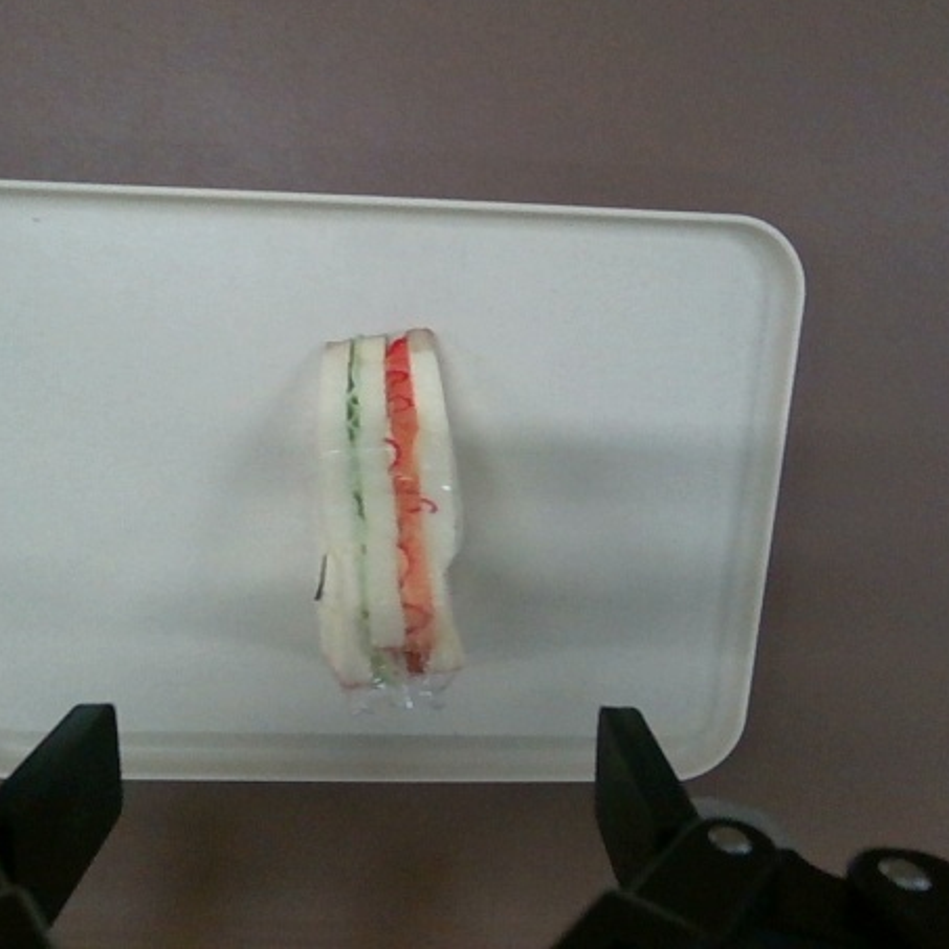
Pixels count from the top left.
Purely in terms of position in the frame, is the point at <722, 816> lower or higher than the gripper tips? The point at <722, 816> is lower in the frame.
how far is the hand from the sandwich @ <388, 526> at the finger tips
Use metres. Close to 0.151 m.
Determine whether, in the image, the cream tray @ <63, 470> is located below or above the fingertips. The cream tray @ <63, 470> appears above the fingertips in the image.
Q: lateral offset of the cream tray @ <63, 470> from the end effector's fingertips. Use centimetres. Something like 14.4 cm to the left.
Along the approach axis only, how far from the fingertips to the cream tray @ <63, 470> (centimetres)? 19.4 cm from the fingertips.
